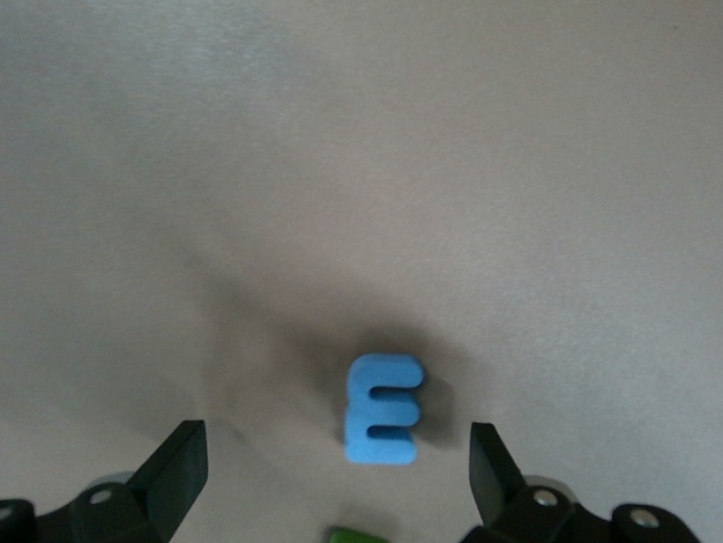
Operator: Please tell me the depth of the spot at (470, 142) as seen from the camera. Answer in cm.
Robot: 14.1 cm
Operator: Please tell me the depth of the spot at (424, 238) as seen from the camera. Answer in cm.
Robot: 14.5 cm
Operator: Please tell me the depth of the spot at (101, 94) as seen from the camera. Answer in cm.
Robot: 13.6 cm
